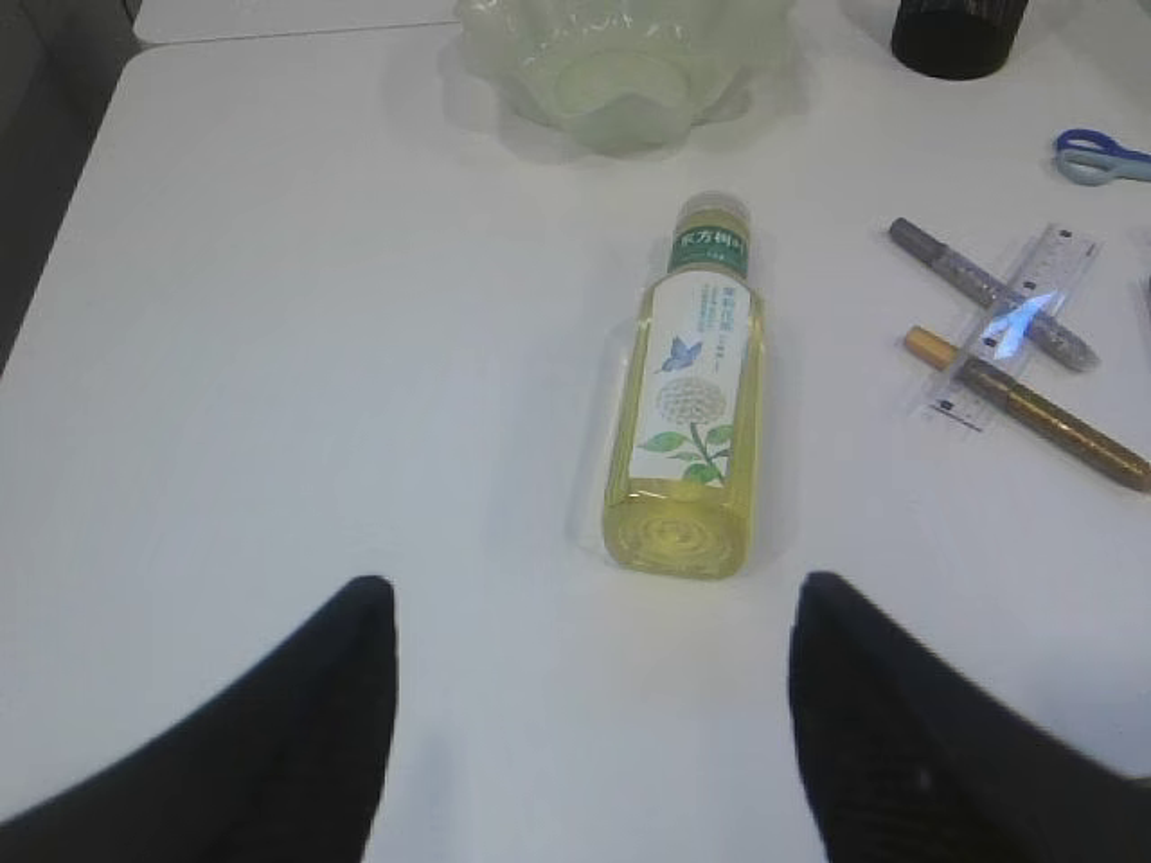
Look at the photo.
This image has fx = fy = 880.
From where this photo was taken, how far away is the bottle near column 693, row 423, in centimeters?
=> Roughly 35.9 cm
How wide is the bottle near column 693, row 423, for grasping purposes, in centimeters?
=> Roughly 5.8 cm
